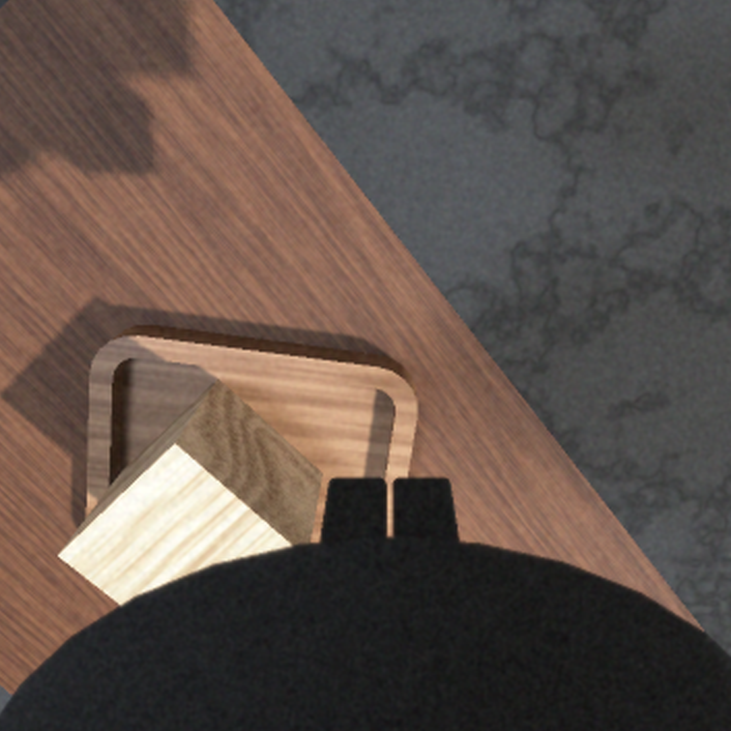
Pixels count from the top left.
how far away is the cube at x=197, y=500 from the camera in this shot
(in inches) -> 6.9 inches
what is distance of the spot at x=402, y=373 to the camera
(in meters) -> 0.206 meters
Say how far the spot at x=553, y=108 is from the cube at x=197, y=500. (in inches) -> 5.6 inches
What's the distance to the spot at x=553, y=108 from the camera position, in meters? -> 0.187 meters
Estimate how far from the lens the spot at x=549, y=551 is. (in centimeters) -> 23.3 centimeters
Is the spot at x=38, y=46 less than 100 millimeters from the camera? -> no
